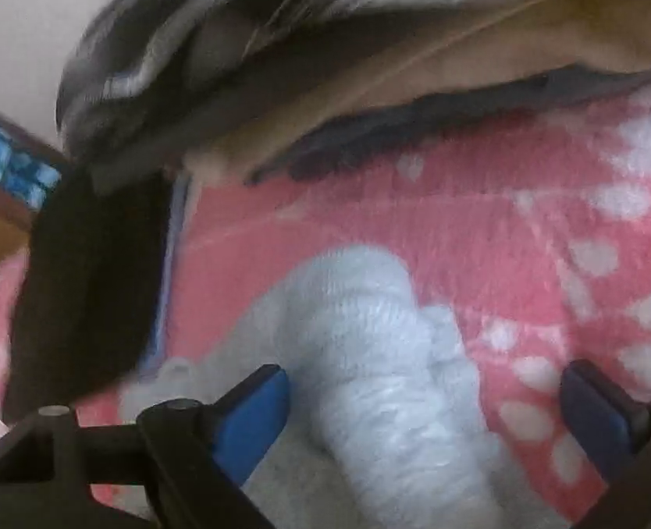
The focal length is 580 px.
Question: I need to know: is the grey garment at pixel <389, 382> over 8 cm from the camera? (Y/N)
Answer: Y

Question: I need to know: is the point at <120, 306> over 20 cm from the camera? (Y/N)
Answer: Y

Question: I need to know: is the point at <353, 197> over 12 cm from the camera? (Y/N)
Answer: Y

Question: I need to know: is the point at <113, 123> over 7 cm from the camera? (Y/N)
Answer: Y

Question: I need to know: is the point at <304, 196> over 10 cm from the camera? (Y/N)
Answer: Y

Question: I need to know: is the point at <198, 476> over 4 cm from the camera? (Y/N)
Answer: Y

